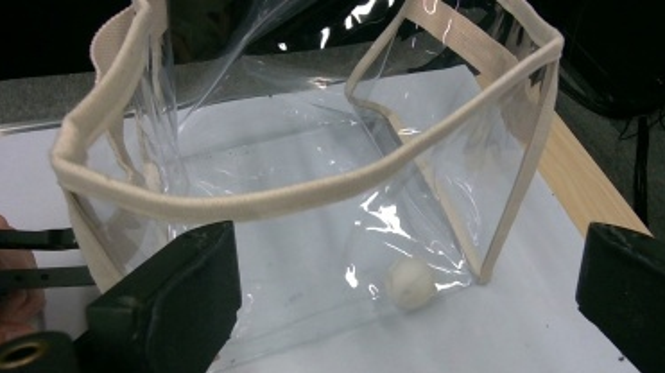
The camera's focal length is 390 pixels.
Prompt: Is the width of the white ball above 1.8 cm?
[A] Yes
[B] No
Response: A

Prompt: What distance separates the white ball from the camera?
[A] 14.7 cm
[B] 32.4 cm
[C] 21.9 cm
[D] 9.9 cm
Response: B

